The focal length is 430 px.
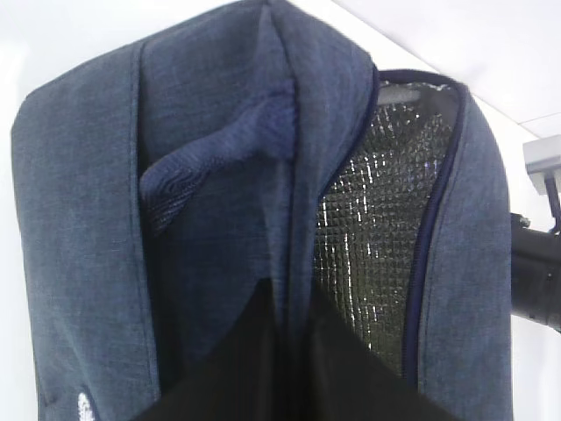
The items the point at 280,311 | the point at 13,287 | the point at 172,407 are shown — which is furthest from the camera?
the point at 13,287

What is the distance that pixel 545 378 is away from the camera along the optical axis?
503 mm

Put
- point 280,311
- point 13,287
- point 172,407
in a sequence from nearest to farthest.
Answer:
point 172,407 < point 280,311 < point 13,287

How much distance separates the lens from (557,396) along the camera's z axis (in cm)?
51.3

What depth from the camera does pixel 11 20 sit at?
224 mm

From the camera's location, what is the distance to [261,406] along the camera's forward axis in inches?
2.49

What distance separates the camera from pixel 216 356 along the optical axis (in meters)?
0.081

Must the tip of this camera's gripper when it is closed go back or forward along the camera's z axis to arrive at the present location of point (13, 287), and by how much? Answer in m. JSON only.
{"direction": "forward", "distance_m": 0.091}

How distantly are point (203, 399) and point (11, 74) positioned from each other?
21.6 cm

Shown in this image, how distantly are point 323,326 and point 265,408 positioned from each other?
0.030 metres

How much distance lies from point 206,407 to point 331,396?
19mm

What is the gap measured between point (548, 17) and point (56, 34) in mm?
351

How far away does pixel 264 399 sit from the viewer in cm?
6.6

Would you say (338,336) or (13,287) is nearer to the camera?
(338,336)

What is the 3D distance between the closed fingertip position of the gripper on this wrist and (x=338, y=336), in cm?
3.5

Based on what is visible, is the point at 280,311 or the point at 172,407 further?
the point at 280,311

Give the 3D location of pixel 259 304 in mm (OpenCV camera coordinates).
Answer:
(-5, 24, 96)

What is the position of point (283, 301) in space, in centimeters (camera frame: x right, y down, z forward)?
(0.1, 2.3, 9.3)

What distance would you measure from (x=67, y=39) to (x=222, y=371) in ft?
0.728

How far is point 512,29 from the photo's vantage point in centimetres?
36.3

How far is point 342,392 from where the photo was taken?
6.8 cm

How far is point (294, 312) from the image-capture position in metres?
0.090

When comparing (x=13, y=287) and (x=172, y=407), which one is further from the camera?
(x=13, y=287)

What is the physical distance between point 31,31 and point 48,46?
1.1 centimetres

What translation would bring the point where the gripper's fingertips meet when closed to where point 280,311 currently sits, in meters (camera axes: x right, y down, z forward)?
(-0.002, -0.007, -0.030)

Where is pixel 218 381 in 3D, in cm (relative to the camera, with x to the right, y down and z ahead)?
(-1.0, 3.0, 7.1)
